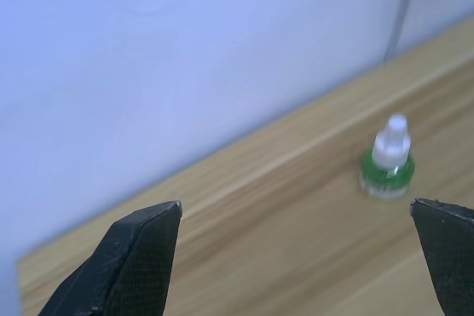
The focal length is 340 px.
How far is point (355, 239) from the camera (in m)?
0.272
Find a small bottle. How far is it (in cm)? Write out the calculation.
Location: (386, 174)
Endpoints: (363, 156), (411, 156)
Apparent span = 411 - 363 = 48 px
True span ~ 3.9 cm
Distance = focal length * true span / apparent span = 340 * 3.9 / 48 = 27.6 cm
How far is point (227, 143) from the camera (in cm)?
36.9
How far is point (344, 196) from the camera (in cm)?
29.3
